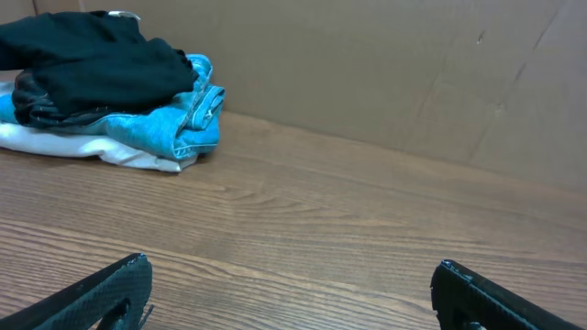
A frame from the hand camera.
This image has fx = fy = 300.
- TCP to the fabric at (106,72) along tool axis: 0.29 metres
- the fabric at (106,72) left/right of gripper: left
